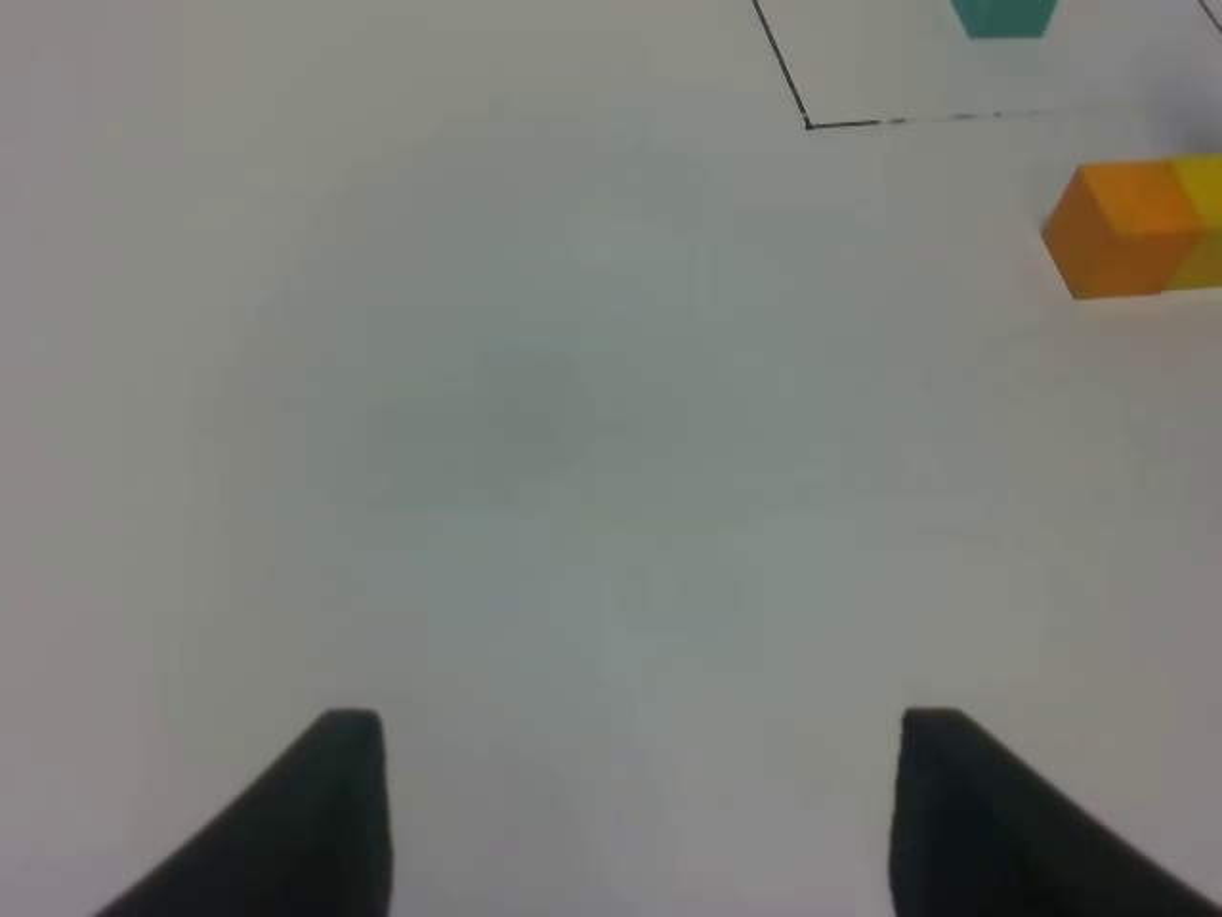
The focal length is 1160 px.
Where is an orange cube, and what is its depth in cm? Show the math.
Pixel: (1127, 228)
Edges: (1045, 230), (1205, 230)
Span in pixels = 1205 - 1045 = 160 px
True span ≈ 6.3 cm
Depth = focal length · true span / span in pixels = 1160 · 6.3 / 160 = 45.7 cm
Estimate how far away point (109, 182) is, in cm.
48.7
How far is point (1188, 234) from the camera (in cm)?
45.4
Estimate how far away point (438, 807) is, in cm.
34.7
